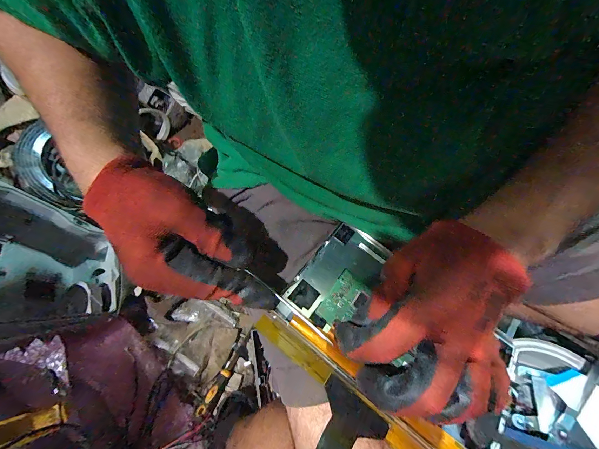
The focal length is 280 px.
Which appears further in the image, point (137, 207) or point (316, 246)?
point (316, 246)

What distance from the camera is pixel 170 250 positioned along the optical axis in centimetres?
19.5

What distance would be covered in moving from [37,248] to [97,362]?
27.9 cm

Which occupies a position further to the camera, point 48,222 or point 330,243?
point 48,222

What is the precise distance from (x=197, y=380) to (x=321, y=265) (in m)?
0.540

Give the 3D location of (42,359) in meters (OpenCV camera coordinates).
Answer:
(-0.394, 0.207, 0.430)

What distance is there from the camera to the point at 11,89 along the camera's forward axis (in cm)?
73.1

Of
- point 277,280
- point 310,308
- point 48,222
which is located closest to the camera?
point 310,308

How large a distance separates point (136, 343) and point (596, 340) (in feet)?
2.451

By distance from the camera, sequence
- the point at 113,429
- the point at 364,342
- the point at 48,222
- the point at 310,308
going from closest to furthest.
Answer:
the point at 364,342 < the point at 310,308 < the point at 113,429 < the point at 48,222

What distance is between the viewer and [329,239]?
272mm

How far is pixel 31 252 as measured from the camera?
57.8 centimetres

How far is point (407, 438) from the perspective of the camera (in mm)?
205

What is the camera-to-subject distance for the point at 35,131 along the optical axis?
2.211 feet

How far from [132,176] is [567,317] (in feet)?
1.696

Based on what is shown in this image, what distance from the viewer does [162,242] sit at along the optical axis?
196mm

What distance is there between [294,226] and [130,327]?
20.59 inches

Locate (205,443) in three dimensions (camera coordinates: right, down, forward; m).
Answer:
(-0.181, 0.424, 0.539)

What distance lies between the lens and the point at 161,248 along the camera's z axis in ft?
0.637

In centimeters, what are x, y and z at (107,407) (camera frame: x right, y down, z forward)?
(-35.0, 33.2, 50.8)

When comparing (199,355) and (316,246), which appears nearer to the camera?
(316,246)

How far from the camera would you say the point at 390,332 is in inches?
6.95

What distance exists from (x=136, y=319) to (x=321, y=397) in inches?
24.36
